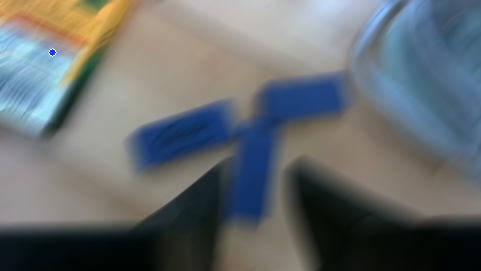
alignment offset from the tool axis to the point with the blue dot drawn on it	left 103 mm / up 51 mm
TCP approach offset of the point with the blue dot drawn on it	30 mm
